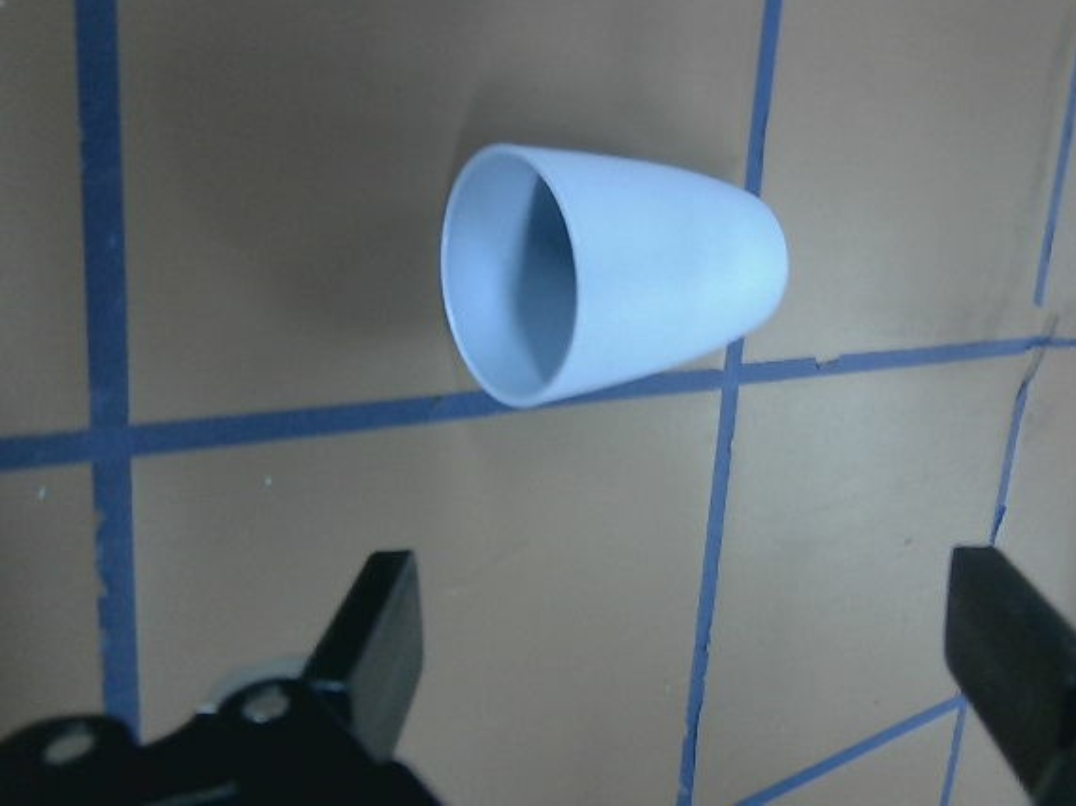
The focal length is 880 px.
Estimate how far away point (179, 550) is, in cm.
28.8
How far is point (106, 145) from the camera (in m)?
0.25
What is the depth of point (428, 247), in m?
0.31
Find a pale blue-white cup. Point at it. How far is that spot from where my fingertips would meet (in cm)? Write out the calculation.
Where the fingertips would meet: pixel (682, 565), depth ≈ 15.9 cm
Pale blue-white cup: pixel (596, 270), depth ≈ 26.2 cm
Ahead = object depth − fingertip depth = 26.2 − 15.9 = 10.3 cm
Right of the fingertips ≈ -1.8 cm
Down from the fingertips ≈ -6.3 cm
Straight-line distance = √(ahead² + right² + down²) = √(10.3² + (-1.8)² + (-6.3)²) = 12.2 cm
